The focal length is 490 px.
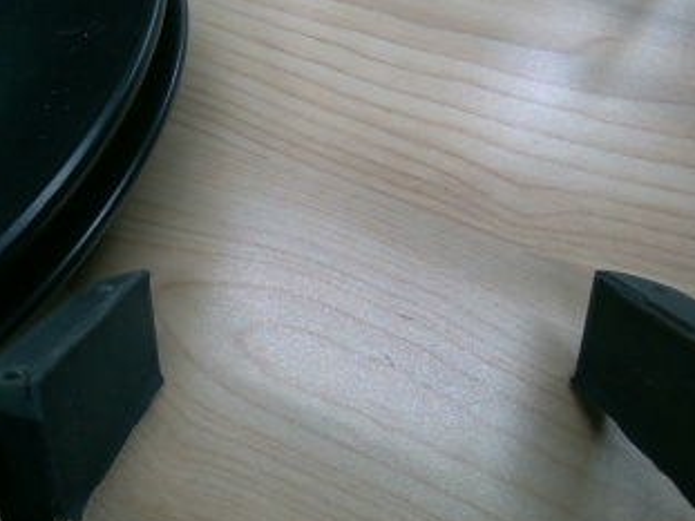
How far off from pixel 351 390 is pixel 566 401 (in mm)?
43

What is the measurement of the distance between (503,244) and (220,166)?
73 millimetres

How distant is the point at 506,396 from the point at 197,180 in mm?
87

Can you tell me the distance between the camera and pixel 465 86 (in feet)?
0.457

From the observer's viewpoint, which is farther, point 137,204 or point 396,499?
point 137,204

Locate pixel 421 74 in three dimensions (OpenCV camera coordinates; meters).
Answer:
(0.021, -0.053, 0.141)

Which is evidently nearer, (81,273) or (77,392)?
(77,392)

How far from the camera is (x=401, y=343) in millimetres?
103

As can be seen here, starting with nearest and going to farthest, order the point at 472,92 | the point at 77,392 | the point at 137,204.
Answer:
1. the point at 77,392
2. the point at 137,204
3. the point at 472,92

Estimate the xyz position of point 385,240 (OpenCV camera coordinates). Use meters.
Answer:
(0.009, -0.005, 0.114)

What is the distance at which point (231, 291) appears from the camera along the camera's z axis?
0.107 m

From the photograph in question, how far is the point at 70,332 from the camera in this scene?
63 millimetres

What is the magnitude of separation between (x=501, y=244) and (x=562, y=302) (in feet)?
0.060

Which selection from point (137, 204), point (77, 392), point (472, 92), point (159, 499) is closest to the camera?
point (77, 392)

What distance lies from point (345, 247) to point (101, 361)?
2.35 inches

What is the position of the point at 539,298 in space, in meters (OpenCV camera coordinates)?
(0.042, 0.008, 0.108)

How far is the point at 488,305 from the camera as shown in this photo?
0.352 ft

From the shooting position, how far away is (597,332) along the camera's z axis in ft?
0.274

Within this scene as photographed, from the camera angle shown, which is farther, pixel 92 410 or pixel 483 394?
pixel 483 394

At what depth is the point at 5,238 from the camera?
0.225ft

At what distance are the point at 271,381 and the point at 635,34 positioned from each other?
15.0 centimetres

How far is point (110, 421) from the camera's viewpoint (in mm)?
70

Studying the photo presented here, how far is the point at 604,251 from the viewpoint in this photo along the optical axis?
115 millimetres
